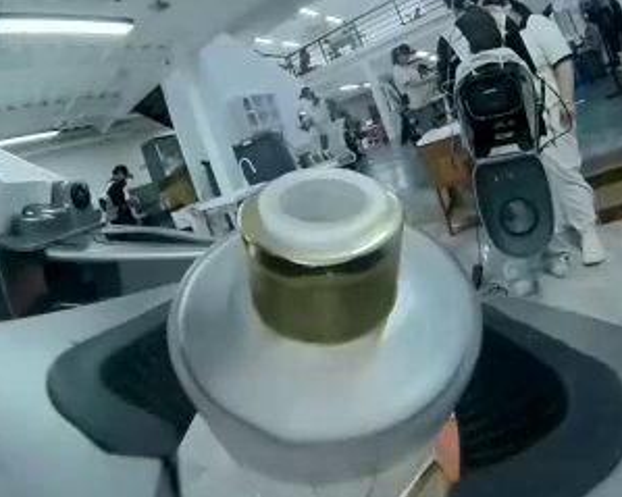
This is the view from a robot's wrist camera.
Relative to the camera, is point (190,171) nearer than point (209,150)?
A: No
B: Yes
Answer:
A
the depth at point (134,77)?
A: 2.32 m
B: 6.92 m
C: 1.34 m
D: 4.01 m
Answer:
D
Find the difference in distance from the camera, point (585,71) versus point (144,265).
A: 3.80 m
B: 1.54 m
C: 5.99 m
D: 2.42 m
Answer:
A
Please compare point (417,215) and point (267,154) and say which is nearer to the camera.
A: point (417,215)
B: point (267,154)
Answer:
A
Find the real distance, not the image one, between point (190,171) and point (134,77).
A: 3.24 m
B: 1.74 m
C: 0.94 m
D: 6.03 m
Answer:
B
